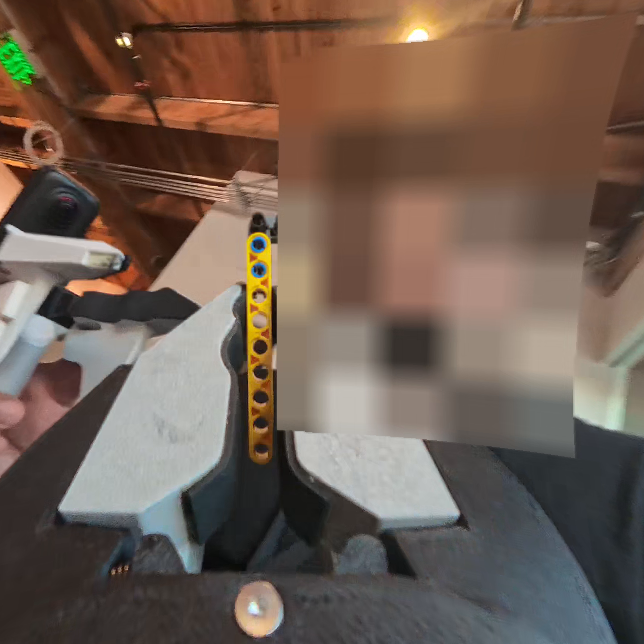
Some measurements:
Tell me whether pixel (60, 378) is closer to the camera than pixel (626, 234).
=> yes
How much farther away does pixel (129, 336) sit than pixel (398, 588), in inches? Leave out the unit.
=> 5.2
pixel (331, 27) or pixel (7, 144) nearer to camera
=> pixel (331, 27)
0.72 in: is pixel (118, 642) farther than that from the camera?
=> yes
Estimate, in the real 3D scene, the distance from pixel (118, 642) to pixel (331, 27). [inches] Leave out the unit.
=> 122.5
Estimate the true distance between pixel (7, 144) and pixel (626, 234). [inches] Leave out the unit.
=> 235.3
